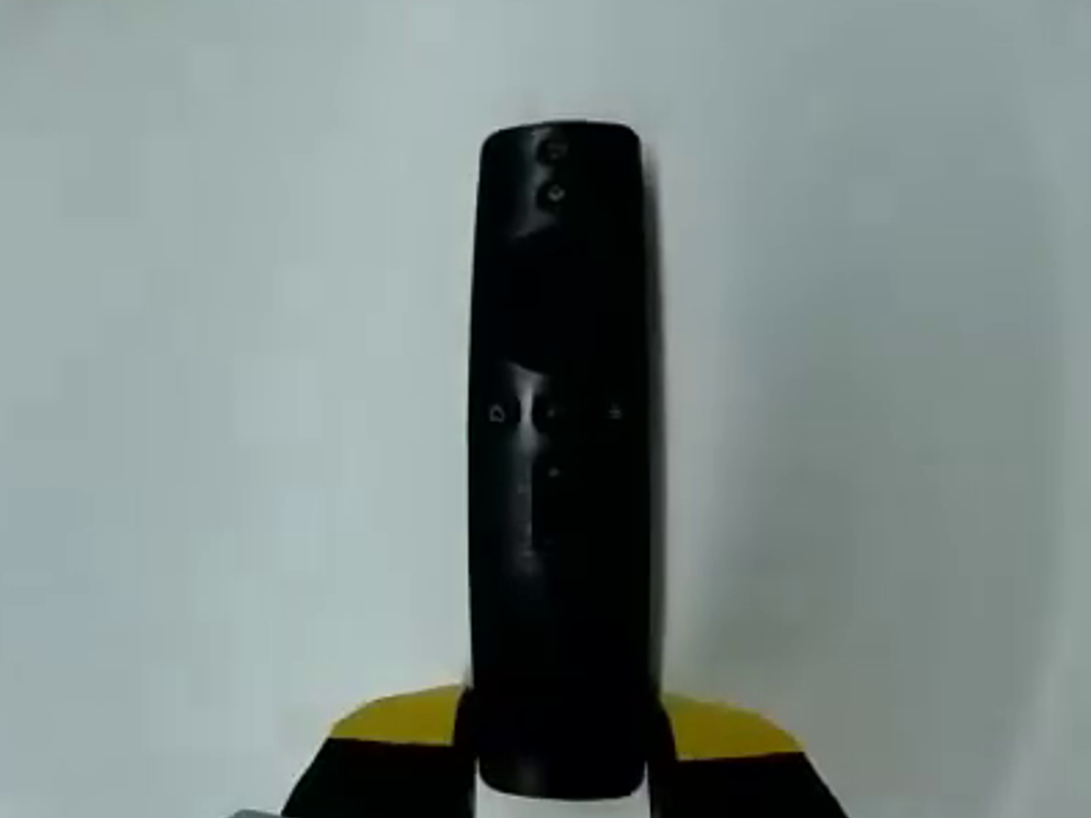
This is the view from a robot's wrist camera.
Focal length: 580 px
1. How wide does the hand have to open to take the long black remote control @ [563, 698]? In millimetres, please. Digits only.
35
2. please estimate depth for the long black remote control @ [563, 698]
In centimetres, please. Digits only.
10.4
